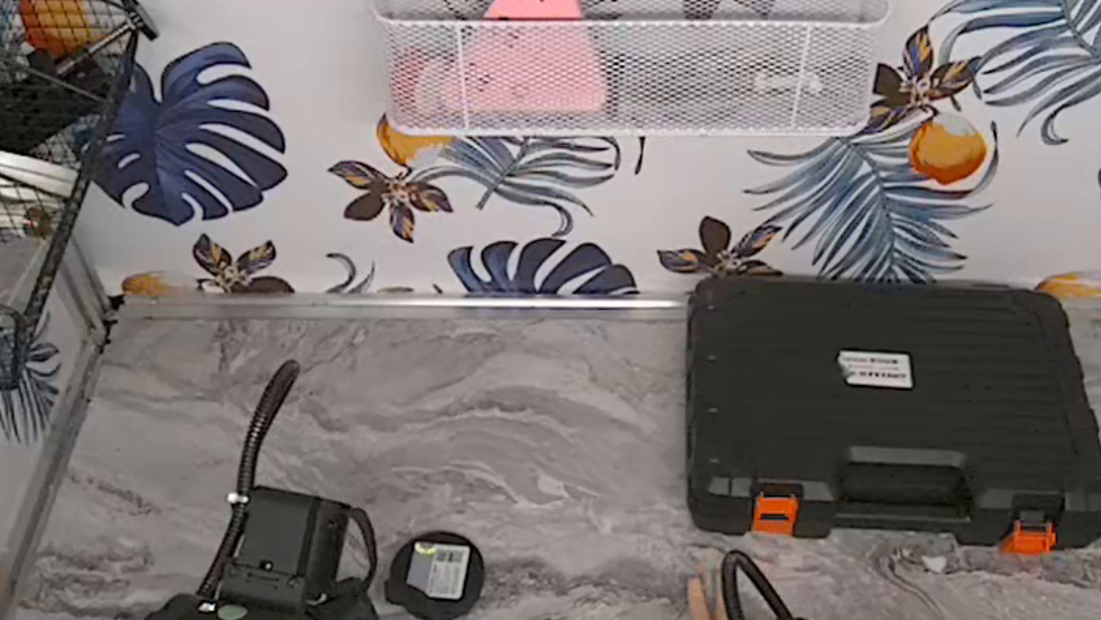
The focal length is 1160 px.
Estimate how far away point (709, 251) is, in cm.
123.4
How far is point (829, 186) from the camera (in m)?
1.16
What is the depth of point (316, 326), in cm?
123.0
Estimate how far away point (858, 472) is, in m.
1.03
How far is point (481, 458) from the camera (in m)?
1.12
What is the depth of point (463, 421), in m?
1.15
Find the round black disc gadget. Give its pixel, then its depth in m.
(438, 575), 1.013 m
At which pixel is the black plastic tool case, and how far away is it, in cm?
(933, 410), 106.5 cm
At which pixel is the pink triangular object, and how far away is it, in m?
(536, 33), 0.941 m
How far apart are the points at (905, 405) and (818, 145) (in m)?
0.27
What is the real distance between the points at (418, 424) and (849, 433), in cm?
41.4
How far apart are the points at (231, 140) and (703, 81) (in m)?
0.47
